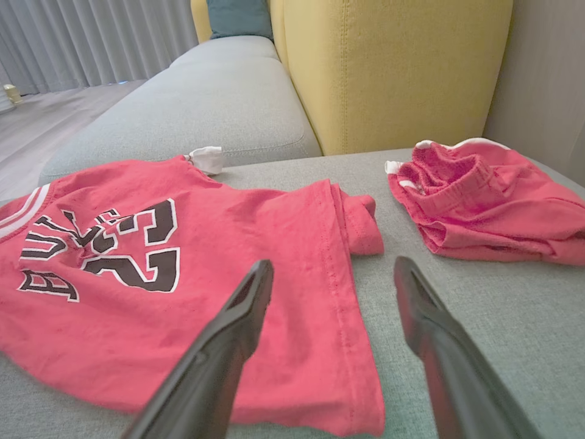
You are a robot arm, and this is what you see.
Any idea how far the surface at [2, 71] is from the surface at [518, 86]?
4461 mm
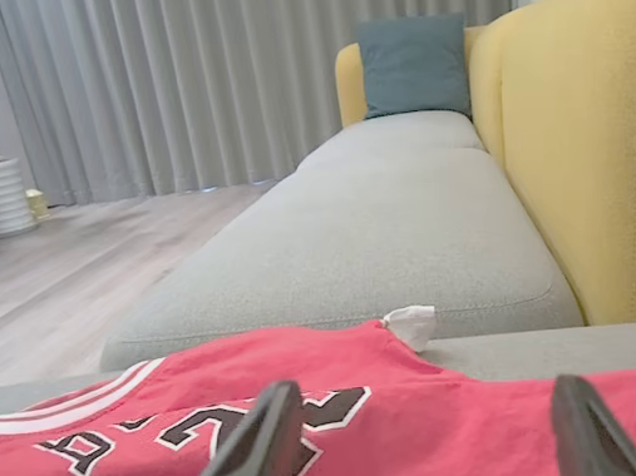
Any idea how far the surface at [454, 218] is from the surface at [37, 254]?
2544 mm
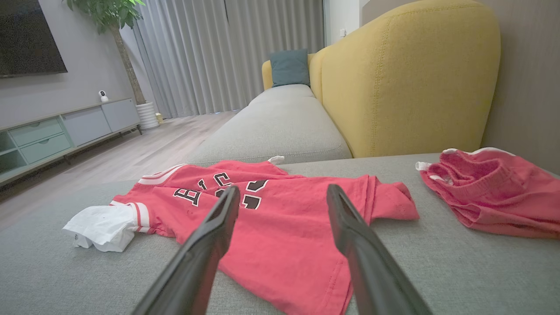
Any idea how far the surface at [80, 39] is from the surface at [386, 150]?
3647 mm
